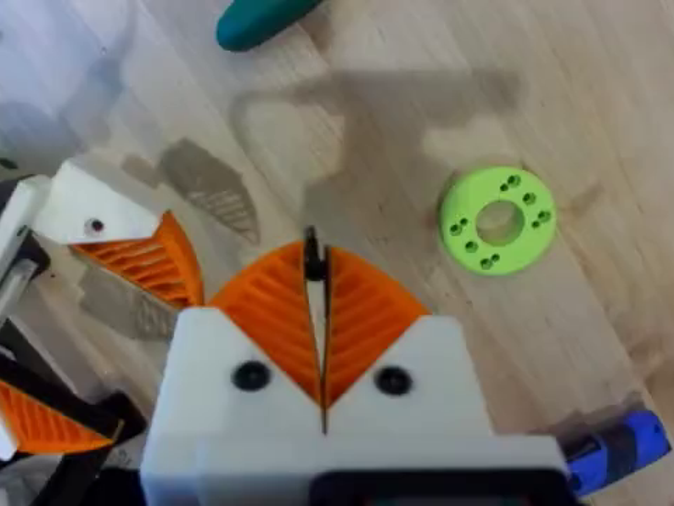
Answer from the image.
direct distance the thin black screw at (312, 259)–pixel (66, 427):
20.6 centimetres
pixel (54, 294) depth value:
44.6 centimetres
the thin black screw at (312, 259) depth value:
18.4 centimetres
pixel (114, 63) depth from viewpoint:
39.1 centimetres
